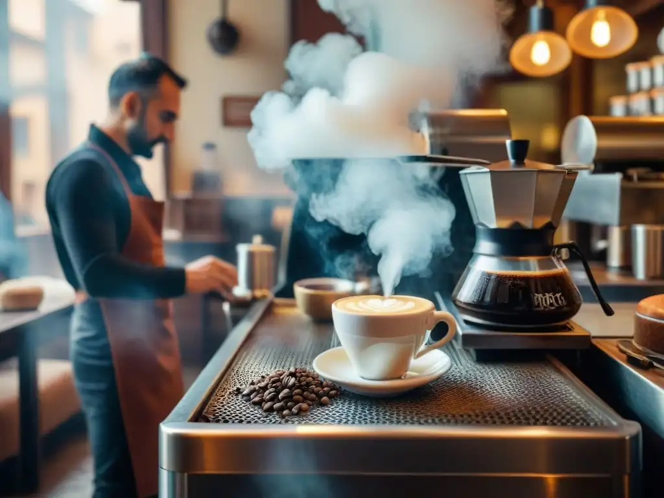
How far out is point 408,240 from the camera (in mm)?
1285

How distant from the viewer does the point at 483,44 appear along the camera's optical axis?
156 cm

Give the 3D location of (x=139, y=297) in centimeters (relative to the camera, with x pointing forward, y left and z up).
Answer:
(171, 56, -14)

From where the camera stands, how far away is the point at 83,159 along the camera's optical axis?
163 cm

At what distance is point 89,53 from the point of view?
13.8 ft

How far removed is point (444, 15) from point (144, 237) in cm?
109

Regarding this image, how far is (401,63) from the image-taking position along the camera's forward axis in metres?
1.44

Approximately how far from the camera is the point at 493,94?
14.2 feet

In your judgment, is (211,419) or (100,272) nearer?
(211,419)

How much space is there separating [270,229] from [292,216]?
2722mm

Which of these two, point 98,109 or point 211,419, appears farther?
point 98,109

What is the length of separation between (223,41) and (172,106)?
2.39m

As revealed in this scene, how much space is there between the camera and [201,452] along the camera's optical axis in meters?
0.70

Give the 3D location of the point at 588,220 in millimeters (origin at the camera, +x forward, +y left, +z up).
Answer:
(1910, -829, 93)

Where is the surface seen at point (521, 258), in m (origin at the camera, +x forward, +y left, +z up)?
(0.95, -0.30, -0.02)

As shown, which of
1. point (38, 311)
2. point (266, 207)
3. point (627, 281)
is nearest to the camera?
point (627, 281)

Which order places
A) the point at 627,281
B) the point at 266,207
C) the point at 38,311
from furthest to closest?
1. the point at 266,207
2. the point at 38,311
3. the point at 627,281

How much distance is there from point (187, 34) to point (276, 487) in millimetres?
4073

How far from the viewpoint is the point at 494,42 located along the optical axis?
159 centimetres

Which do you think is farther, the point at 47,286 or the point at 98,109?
the point at 98,109

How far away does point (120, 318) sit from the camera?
1.74 meters

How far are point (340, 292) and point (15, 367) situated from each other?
223cm

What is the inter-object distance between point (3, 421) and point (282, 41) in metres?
3.01
